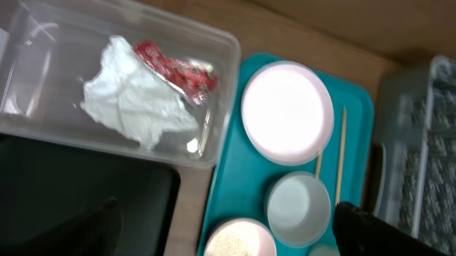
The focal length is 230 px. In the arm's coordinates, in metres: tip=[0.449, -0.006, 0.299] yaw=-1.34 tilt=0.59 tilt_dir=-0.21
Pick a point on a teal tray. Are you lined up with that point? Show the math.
Teal tray: at (246, 171)
Where the gripper would land: (181, 165)
Offset right in the image ≈ 0.122 m
Offset up in the image ≈ -0.019 m
Image right, in the arm's axes = (cos(yaw), sin(yaw)) = (cos(-1.34), sin(-1.34)) = (0.229, -0.973)
Image up, in the arm's axes = (-sin(yaw), cos(yaw)) = (0.973, 0.229)
Move = offset right * image right + offset up * image up = 0.122 * (0.229, -0.973) + (-0.019) * (0.973, 0.229) = (0.009, -0.123) m
Goal = tip + move = (0.449, -0.006) + (0.009, -0.123) = (0.458, -0.129) m
Length of the move = sqrt(0.009^2 + (-0.123)^2) = 0.123 m
Lined up (within 0.02 m)? 0.123 >= 0.02, so no
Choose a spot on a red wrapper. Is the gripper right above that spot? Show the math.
Red wrapper: at (195, 79)
Where the gripper would land: (181, 165)
Offset right in the image ≈ 0.023 m
Offset up in the image ≈ 0.133 m
Image right, in the arm's axes = (cos(yaw), sin(yaw)) = (cos(-1.34), sin(-1.34)) = (0.229, -0.973)
Image up, in the arm's axes = (-sin(yaw), cos(yaw)) = (0.973, 0.229)
Move = offset right * image right + offset up * image up = 0.023 * (0.229, -0.973) + 0.133 * (0.973, 0.229) = (0.135, 0.008) m
Goal = tip + move = (0.449, -0.006) + (0.135, 0.008) = (0.584, 0.002) m
Length of the move = sqrt(0.135^2 + 0.008^2) = 0.135 m
Lined up (within 0.02 m)? 0.135 >= 0.02, so no
